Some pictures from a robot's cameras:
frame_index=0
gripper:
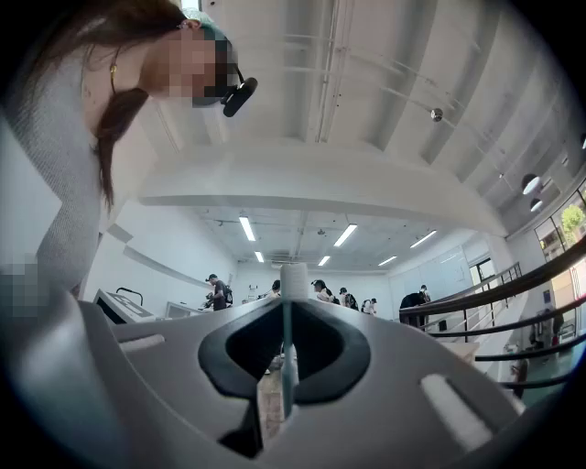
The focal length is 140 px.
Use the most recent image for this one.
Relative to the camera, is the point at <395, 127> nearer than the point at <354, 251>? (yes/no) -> yes
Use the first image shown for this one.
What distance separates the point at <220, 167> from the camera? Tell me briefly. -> I'd say 4.9 ft.
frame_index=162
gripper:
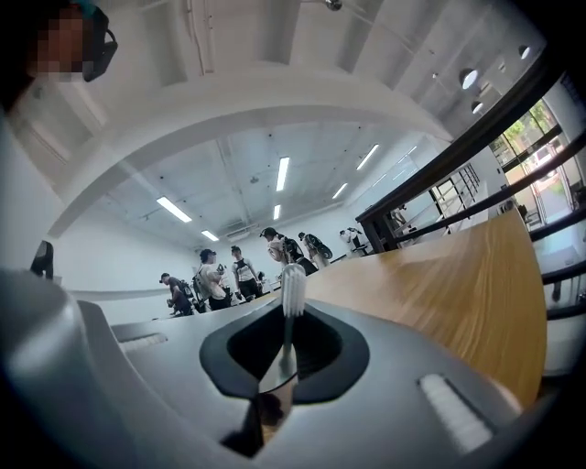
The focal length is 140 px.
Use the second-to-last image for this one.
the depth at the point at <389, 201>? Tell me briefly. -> 4.7 ft from the camera.
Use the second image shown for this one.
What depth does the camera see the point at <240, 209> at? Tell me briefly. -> 14.1 ft from the camera.
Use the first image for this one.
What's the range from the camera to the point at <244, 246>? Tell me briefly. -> Close to 16.1 ft.
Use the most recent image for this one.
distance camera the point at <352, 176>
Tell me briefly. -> The point at <352, 176> sits about 16.2 ft away.
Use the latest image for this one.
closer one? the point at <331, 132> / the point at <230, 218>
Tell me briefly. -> Going with the point at <331, 132>.
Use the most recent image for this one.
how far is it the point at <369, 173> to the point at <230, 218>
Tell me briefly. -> Looks like 16.8 ft.
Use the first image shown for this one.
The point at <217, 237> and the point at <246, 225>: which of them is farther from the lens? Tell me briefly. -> The point at <217, 237> is the more distant one.
